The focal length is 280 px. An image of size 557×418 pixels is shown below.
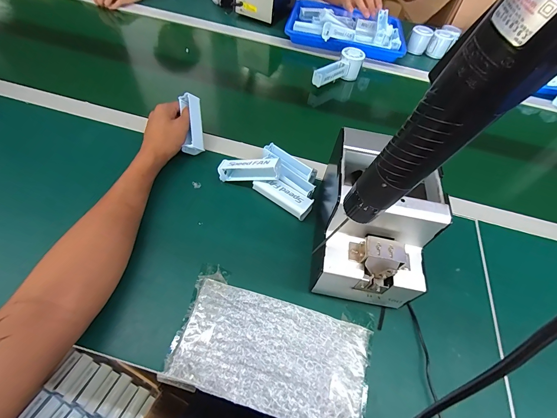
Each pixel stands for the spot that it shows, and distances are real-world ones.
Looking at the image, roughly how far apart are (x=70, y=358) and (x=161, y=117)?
0.77 meters

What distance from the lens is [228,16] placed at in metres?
0.87

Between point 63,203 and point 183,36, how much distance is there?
1.02m

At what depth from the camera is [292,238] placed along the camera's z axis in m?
0.44

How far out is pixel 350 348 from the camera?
35.3cm

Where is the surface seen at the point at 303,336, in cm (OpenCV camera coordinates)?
(3.1, 16.1, 35.5)

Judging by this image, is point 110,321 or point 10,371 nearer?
point 10,371

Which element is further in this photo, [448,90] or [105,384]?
[105,384]

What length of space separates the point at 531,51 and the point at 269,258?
35.4 cm

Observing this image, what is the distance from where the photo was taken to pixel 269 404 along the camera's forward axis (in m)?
0.31

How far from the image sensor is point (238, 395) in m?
0.31

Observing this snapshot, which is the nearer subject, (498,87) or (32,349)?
(498,87)

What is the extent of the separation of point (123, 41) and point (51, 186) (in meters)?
1.26

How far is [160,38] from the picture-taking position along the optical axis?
124.7 centimetres

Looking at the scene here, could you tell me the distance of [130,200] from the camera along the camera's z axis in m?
0.39

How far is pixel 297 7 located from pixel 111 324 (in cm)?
95.0

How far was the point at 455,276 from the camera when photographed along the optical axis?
428mm

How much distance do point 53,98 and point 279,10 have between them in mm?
646

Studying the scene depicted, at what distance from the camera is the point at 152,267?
1.274ft

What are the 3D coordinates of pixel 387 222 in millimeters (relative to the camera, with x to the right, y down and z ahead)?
(125, 15, 325)

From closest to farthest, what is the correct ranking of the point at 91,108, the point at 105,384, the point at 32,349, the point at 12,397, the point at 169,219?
the point at 12,397 → the point at 32,349 → the point at 169,219 → the point at 91,108 → the point at 105,384

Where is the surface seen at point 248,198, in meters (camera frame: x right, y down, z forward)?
(-0.051, -0.017, 0.476)

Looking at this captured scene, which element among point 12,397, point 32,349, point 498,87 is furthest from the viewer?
point 32,349
